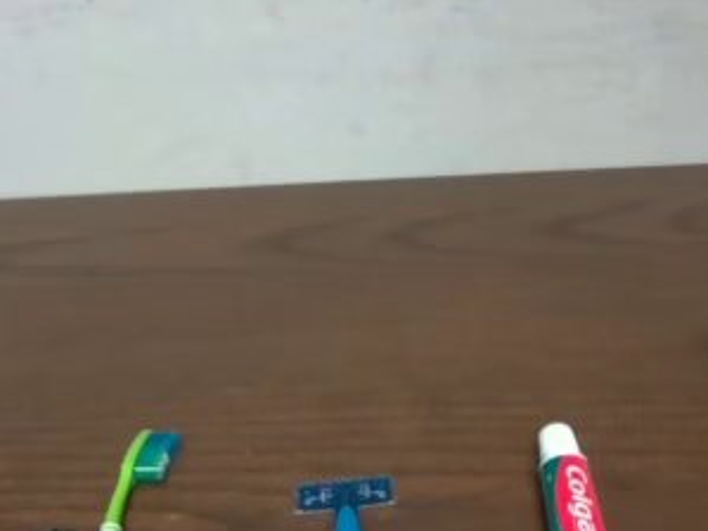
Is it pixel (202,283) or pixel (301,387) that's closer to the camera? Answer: pixel (301,387)
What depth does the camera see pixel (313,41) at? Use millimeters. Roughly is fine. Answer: 570
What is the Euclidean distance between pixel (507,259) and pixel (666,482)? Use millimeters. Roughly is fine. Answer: 209
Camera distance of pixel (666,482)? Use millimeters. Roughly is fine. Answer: 322
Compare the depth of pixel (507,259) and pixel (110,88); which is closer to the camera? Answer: pixel (507,259)
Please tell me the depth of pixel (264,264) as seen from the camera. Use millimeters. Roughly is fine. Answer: 514
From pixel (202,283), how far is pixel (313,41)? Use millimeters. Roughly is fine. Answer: 199
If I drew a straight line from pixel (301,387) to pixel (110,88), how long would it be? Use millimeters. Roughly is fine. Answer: 307
